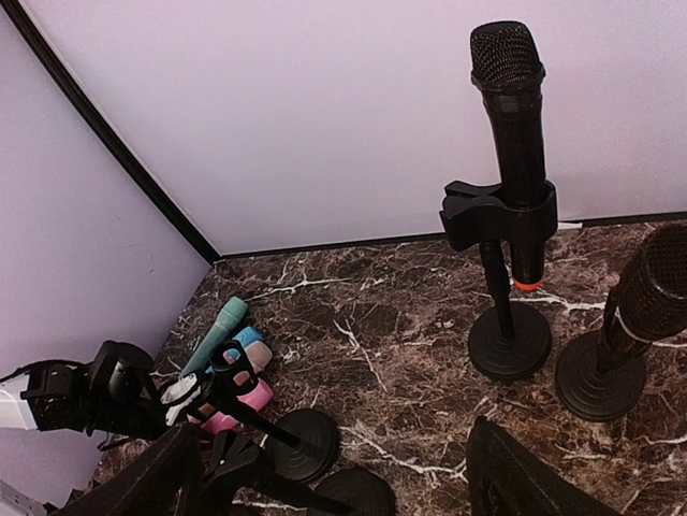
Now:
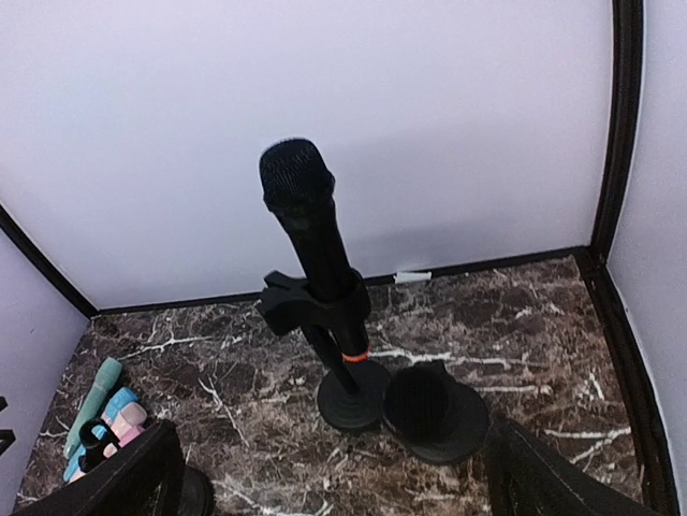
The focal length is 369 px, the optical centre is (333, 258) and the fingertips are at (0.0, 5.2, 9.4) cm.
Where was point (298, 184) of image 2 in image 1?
[516, 56]
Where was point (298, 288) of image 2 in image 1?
[486, 195]
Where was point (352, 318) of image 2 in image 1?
[537, 234]
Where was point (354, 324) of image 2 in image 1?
[537, 241]
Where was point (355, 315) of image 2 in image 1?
[541, 231]
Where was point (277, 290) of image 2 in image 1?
[460, 199]
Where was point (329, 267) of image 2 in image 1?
[526, 165]
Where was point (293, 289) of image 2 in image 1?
[479, 196]
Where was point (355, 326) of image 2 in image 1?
[537, 245]
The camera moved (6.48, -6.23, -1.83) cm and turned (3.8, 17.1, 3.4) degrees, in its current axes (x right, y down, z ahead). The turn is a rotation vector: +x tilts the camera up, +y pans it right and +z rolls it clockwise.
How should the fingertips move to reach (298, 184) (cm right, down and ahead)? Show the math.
Match in image 1: (516, 56)
Lens distortion: too large to triangulate
Estimated depth ≈ 22.8 cm
Right of the camera = (x - centre x) * depth / focal length = (298 - 333) * 22.8 / 369 = -2.2 cm
Down from the camera = (y - centre y) * depth / focal length = (184 - 258) * 22.8 / 369 = -4.6 cm
Offset = (right, down, depth) - fingertips = (-2.2, -4.6, 22.8) - (0.0, 5.2, 9.4) = (-2.2, -9.8, 13.4) cm
Between the fingers? no
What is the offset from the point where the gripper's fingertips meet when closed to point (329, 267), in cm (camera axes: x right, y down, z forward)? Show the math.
Match in image 1: (526, 165)
Lens distortion: too large to triangulate
Estimated depth ≈ 28.3 cm
Right of the camera = (x - centre x) * depth / focal length = (329 - 333) * 28.3 / 369 = -0.3 cm
Down from the camera = (y - centre y) * depth / focal length = (267 - 258) * 28.3 / 369 = 0.7 cm
Offset = (right, down, depth) - fingertips = (-0.3, 0.7, 28.3) - (0.0, 5.2, 9.4) = (-0.3, -4.5, 18.9) cm
Between the fingers? no
